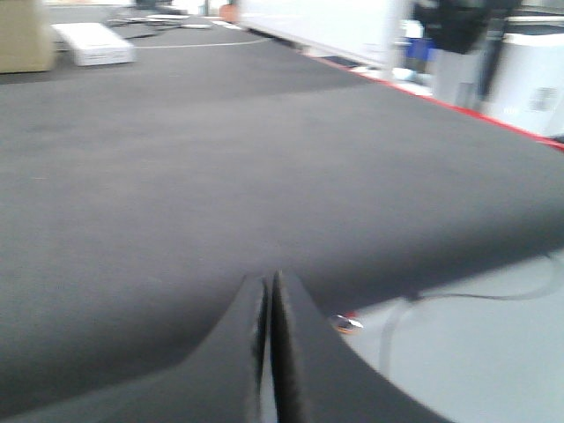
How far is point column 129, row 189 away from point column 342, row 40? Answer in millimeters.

975 mm

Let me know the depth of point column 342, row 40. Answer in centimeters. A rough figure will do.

130 cm

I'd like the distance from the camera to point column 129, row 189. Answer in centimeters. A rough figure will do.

53 cm

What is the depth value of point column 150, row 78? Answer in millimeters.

1077 mm

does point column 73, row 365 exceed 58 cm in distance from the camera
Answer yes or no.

No

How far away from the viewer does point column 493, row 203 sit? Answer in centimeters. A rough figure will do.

53 cm

